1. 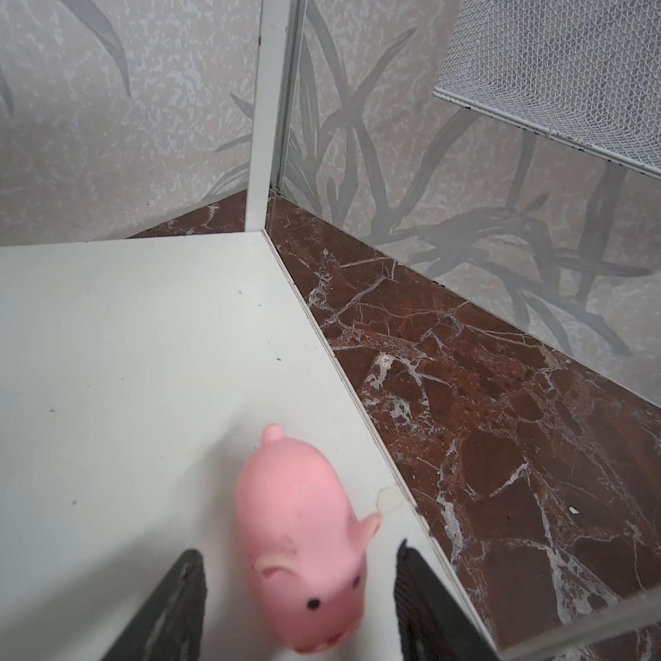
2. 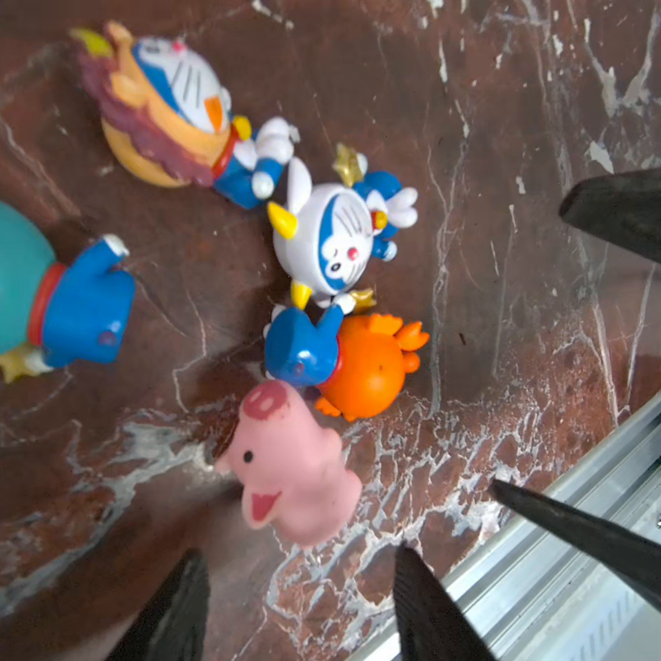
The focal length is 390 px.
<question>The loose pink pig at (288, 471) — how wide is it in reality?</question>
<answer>3.0cm</answer>
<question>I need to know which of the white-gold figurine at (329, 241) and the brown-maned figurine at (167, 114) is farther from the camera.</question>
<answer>the white-gold figurine</answer>
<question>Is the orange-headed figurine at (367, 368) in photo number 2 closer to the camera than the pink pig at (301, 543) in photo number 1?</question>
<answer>nope</answer>
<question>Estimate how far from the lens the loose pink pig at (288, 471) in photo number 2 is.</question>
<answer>9.9cm</answer>
